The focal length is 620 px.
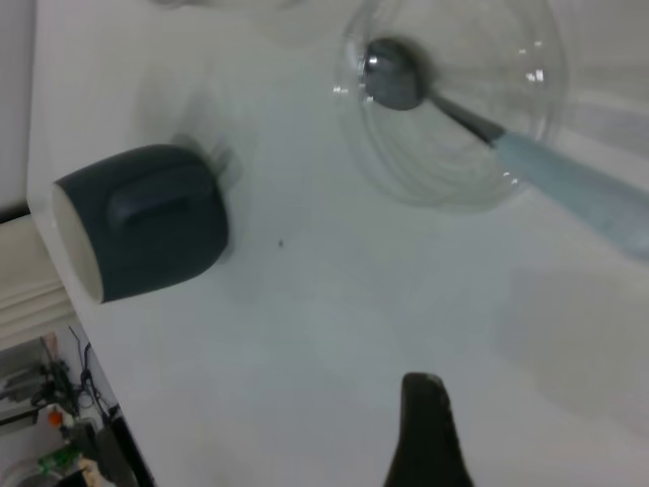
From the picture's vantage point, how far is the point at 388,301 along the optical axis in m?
0.295

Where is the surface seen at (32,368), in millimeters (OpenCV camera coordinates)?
(-856, 358, 1863)

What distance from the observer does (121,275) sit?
36.3 cm

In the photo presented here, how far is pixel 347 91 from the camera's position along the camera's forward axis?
0.879 feet

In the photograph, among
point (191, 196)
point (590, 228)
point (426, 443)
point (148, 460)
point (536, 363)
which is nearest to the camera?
point (426, 443)

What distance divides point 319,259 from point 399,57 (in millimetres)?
126

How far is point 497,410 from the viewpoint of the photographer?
26.0 centimetres

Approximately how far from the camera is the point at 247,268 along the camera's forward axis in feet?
1.328

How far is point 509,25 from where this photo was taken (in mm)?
197

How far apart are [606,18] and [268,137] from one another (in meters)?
0.191

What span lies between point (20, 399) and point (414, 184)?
1.823m

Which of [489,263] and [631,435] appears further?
[489,263]

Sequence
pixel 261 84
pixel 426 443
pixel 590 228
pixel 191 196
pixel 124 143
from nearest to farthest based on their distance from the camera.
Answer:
1. pixel 426 443
2. pixel 590 228
3. pixel 261 84
4. pixel 191 196
5. pixel 124 143

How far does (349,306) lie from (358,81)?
0.119 meters

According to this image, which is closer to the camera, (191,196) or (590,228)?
(590,228)

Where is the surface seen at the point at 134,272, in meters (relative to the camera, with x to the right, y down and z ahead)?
(-0.109, 0.014, 0.367)

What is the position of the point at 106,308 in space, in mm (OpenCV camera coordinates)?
(-258, 73, 755)

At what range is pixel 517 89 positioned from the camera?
0.663 ft

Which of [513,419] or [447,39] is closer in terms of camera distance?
[447,39]

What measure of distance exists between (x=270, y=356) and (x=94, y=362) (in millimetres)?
1016

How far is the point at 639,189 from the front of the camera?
18.0 cm

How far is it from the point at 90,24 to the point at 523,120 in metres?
0.392

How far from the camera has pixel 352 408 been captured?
35.7cm
